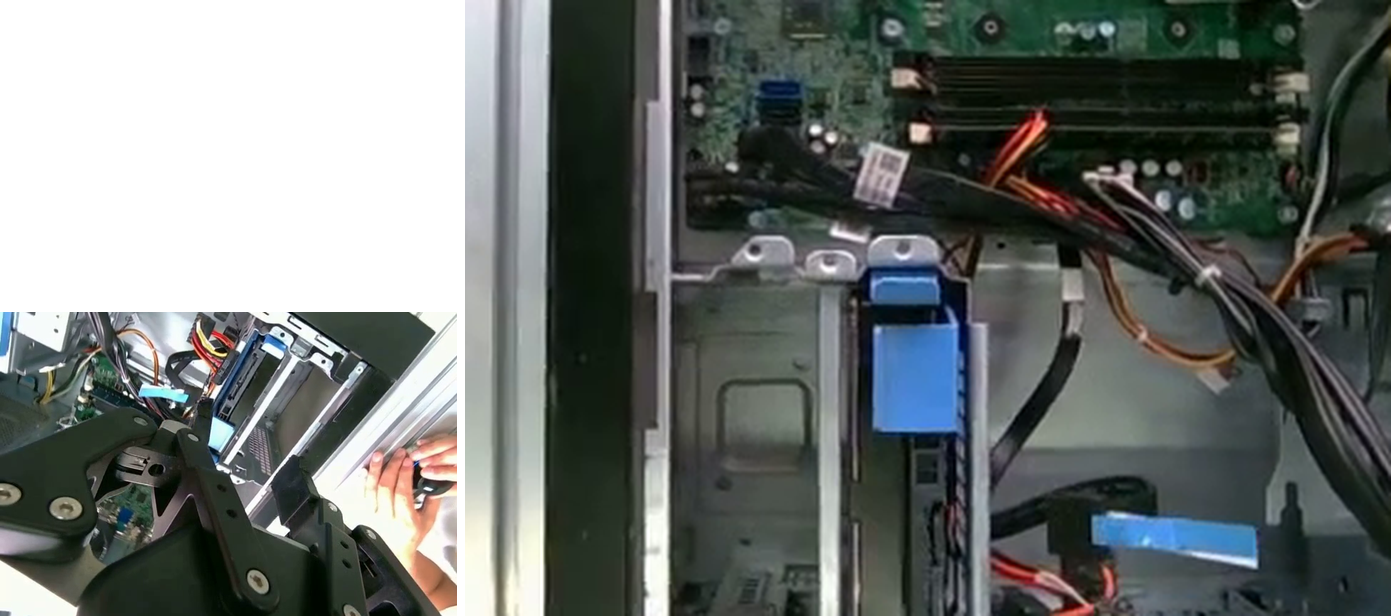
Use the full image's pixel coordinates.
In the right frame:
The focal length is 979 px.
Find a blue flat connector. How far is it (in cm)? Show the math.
Location: (1170, 534)
Edge pixels: (1093, 533), (1257, 547)
Size in the image = sqrt((1257 - 1093)^2 + (547 - 533)^2) = 165 px
Real size ≈ 3.3 cm
Distance = focal length * real size / size in the image = 979 * 3.3 / 165 = 19.6 cm
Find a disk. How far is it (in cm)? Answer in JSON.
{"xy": [915, 396], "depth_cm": 23.8}
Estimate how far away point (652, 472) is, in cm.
22.5
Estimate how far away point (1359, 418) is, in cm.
29.5
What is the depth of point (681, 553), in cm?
38.3
